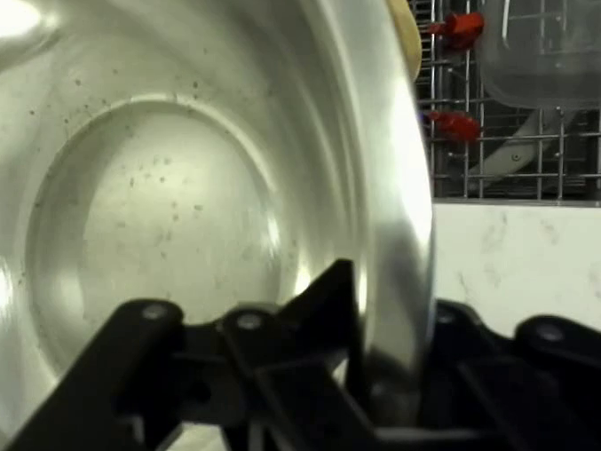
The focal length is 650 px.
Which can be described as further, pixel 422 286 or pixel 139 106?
pixel 139 106

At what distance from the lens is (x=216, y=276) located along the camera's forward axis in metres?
0.20

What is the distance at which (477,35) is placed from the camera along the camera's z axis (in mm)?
680

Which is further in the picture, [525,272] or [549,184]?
[549,184]

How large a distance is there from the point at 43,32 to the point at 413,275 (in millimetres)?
157

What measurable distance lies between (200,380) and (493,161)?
657mm

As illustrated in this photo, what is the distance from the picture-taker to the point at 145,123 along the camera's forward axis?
209 mm

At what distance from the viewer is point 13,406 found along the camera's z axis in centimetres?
22.0

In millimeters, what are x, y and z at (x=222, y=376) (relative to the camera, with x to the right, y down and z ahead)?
(-14, 26, 112)

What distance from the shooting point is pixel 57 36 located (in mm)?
207

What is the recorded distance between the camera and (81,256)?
0.718 ft

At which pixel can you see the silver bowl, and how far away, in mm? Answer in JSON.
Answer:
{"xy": [70, 180], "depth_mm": 220}

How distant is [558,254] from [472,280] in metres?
0.04

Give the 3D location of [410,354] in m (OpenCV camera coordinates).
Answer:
(0.018, 0.022, 0.110)

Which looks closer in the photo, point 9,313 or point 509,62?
point 9,313

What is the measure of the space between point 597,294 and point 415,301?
26.5 cm

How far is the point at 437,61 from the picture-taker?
0.72 metres

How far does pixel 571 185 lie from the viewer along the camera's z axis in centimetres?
68.3
